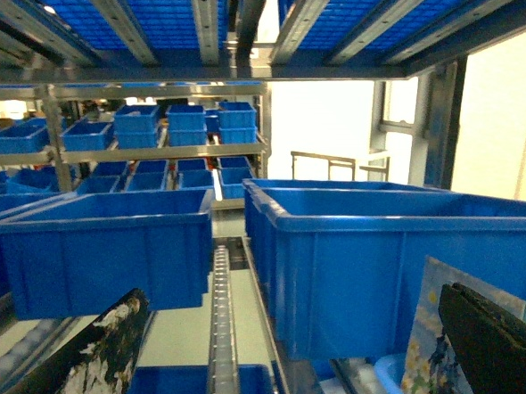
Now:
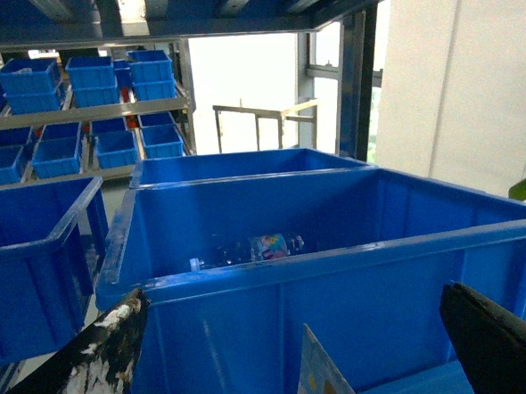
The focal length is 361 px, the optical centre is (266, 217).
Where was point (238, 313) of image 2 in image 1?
[371, 251]
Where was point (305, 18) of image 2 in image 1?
[399, 69]
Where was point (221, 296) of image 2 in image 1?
[361, 234]
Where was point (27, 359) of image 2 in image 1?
[160, 313]
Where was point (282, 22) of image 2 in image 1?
[378, 72]
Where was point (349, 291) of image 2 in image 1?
[454, 251]
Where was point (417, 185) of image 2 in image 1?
[502, 205]
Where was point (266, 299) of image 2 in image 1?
[392, 244]
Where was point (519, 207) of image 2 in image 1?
out of view
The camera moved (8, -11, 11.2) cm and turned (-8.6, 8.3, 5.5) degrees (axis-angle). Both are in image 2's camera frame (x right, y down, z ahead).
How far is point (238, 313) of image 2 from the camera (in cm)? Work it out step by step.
In image 1: (371, 251)
Lens distortion: small
Without the rotation = (371, 251) rotated by (8.6, -8.3, -5.5) degrees = (316, 189)
Disparity in y = 189 - 313 = -124 px
Pixels from centre = 189 - 217 = -28 px
Depth = (focal length * move down - pixels from centre * move ahead) / disparity = (361 * (-11) - (-28) * 11.2) / (-124) = (-3971 - (-313.6)) / (-124) = -3657.4 / (-124) = 29.5 cm
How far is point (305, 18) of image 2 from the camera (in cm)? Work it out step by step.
In image 1: (399, 69)
Lens distortion: small
Without the rotation = (399, 69) rotated by (8.6, -8.3, -5.5) degrees = (332, -2)
Disparity in x = 332 - 305 = 27 px
Pixels from centre = 332 - 266 = 66 px
Depth = (focal length * move right - pixels from centre * move ahead) / disparity = (361 * 8 - 66 * 11.2) / 27 = (2888 - 739.2) / 27 = 2148.8 / 27 = 79.6 cm
